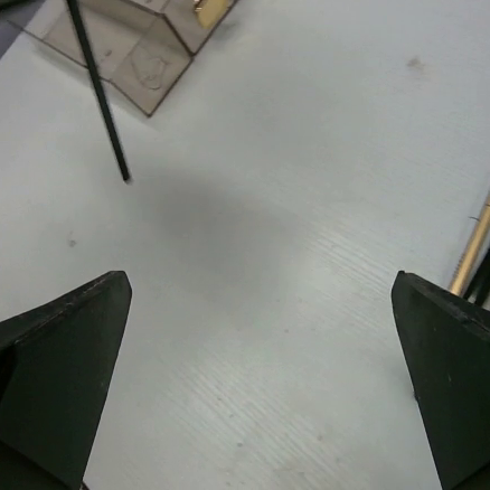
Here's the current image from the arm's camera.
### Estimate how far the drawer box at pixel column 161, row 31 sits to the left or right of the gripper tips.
9.1 cm left

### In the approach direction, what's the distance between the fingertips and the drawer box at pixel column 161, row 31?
around 31.3 cm

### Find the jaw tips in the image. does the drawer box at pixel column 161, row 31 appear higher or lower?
higher

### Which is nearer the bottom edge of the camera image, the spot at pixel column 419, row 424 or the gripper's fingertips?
the spot at pixel column 419, row 424

